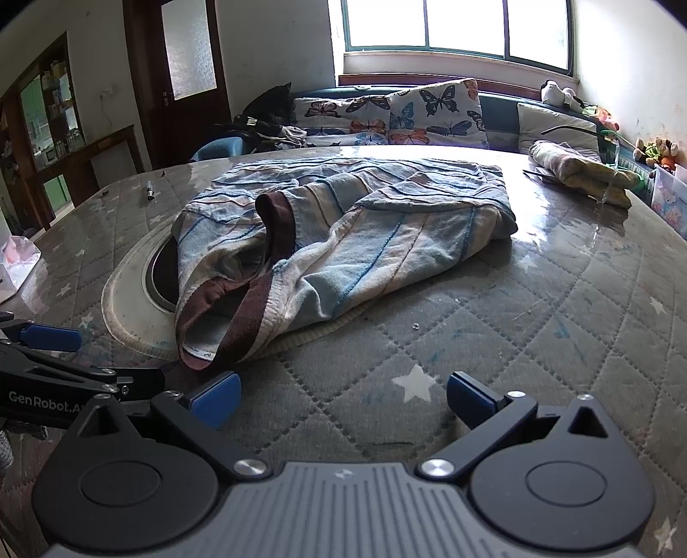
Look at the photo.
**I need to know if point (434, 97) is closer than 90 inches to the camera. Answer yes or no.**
yes

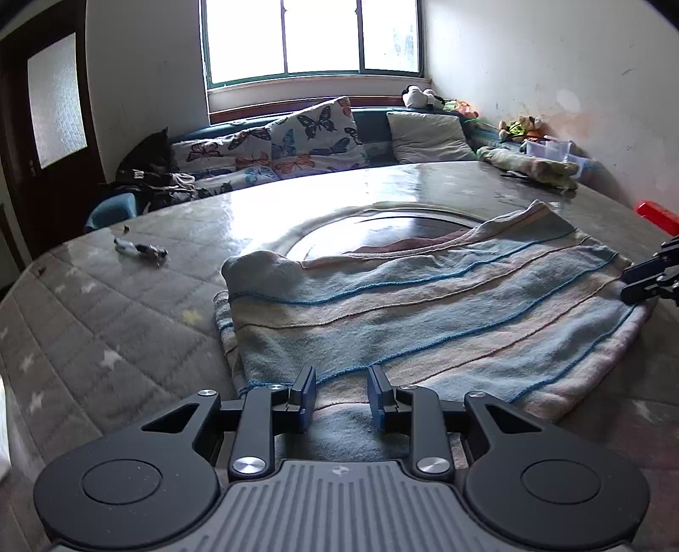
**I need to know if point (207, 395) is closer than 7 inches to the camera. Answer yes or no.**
yes

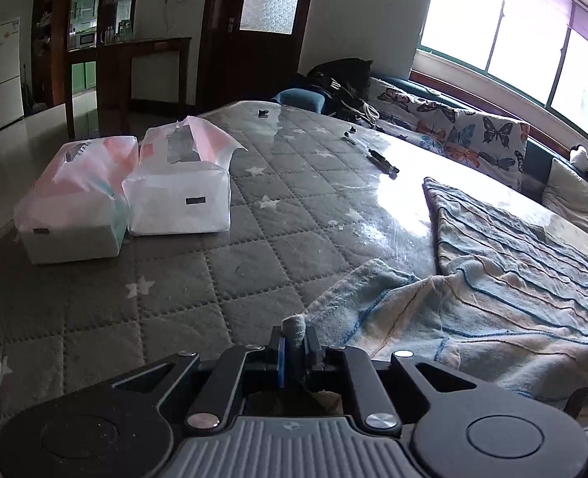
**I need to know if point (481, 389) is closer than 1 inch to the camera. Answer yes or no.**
no

